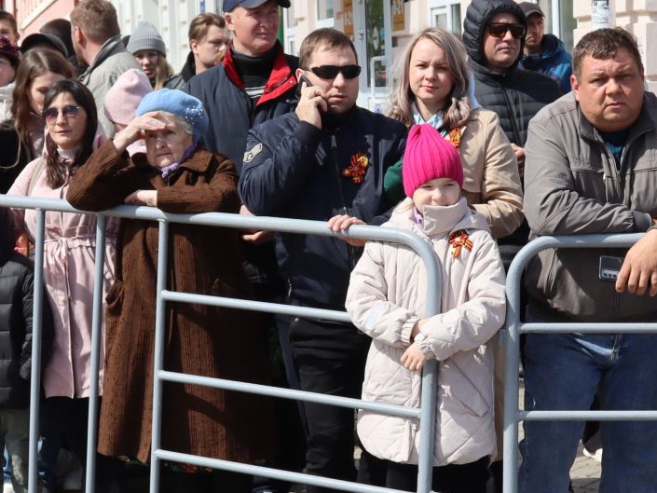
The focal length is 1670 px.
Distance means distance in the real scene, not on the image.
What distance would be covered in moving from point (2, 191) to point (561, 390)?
107 inches

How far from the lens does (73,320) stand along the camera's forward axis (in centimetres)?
617

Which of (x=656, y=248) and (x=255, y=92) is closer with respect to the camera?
(x=656, y=248)

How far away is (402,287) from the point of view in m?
5.11

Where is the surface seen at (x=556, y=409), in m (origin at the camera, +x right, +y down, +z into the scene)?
(0.73, 0.52, 5.30)

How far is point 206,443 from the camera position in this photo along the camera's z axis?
574 centimetres

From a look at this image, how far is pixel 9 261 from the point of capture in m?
6.29

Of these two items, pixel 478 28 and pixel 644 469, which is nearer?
pixel 644 469

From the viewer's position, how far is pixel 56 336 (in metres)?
6.19

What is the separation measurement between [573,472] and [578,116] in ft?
7.84

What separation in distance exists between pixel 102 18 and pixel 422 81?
368 centimetres

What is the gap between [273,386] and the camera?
5.81 metres

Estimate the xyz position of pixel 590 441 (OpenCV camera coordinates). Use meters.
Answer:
(1.15, 0.86, 7.27)

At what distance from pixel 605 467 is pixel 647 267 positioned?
2.64ft

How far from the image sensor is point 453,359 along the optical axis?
5075 millimetres

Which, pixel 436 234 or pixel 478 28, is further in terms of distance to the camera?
pixel 478 28

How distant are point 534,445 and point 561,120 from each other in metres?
1.05

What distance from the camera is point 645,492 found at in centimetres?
538

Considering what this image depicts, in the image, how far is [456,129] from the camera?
5605 mm

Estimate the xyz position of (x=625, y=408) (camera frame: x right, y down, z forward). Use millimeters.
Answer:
(967, 528, 5380)

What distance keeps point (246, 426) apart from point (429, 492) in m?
0.94
